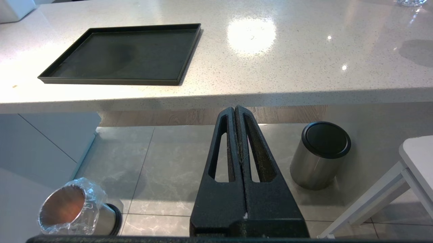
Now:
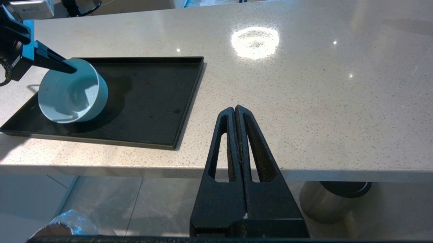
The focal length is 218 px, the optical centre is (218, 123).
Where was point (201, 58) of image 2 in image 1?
[199, 24]
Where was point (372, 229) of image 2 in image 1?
[353, 189]
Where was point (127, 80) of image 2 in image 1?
[138, 43]
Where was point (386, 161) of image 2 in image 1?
[337, 84]
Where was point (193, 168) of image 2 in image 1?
[193, 96]
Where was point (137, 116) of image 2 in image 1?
[148, 66]
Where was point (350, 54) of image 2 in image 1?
[320, 19]
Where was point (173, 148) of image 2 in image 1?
[177, 83]
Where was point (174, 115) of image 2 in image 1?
[177, 63]
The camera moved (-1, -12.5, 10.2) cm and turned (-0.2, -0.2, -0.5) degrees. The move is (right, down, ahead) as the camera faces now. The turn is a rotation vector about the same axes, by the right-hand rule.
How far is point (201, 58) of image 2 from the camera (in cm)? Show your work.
Same point in image 1: (199, 24)
Lens distortion: small
Corrected for the turn = (199, 24) rotated by (0.2, 0.2, 0.5) degrees = (201, 23)
Shift in y = 23 - 58 = -35 px
Pixels from centre = 23 - 123 = -100 px
Depth = (focal length · move down - pixels from centre · move ahead) / shift = (218 · (-12.5) - (-100) · 10.2) / (-35) = (-2725 - (-1020)) / (-35) = -1705 / (-35) = 48.7 cm
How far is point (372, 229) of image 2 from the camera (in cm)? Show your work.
Same point in image 1: (353, 189)
Lens distortion: small
Corrected for the turn = (353, 189) rotated by (0.2, 0.2, 0.5) degrees = (353, 189)
Shift in y = 189 - 229 = -40 px
Pixels from centre = 189 - 123 = 66 px
Depth = (focal length · move down - pixels from centre · move ahead) / shift = (218 · (-12.5) - 66 · 10.2) / (-40) = (-2725 - 673.2) / (-40) = -3398.2 / (-40) = 85.0 cm
